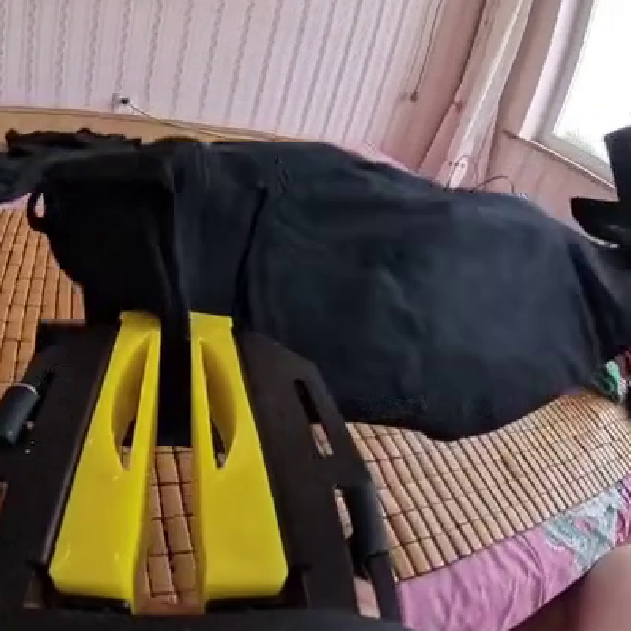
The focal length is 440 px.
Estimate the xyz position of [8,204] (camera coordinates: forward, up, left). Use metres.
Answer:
(0.905, 0.284, 0.748)

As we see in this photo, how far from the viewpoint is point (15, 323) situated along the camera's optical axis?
0.61 meters

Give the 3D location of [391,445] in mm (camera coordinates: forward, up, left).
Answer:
(712, -205, -128)

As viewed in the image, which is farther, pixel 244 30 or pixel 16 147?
pixel 244 30

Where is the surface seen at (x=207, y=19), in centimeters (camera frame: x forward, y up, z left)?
(180.4, 140.6, 42.5)

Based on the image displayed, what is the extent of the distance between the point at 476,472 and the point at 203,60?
81.49 inches

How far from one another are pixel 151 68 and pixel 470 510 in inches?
84.34

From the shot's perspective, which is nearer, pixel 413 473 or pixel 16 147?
pixel 413 473

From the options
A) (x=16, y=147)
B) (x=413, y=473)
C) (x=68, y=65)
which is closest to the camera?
(x=413, y=473)

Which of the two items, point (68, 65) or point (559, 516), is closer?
point (559, 516)

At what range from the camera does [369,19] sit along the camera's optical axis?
211.8cm

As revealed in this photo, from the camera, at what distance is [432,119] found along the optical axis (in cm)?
268.4

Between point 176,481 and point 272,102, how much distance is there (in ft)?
7.18

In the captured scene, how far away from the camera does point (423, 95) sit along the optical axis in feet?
8.36

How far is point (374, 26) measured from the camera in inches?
84.73

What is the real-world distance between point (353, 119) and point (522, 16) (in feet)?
3.94

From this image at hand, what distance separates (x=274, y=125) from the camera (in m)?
2.31

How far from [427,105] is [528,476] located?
241.8 cm

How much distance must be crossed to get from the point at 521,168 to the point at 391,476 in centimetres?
237.4

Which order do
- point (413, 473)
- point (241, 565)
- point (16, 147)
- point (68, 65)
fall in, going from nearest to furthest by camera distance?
point (241, 565)
point (413, 473)
point (16, 147)
point (68, 65)

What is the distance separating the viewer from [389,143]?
2.68 m

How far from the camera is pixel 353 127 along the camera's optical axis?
2514 mm

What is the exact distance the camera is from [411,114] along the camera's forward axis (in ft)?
8.56
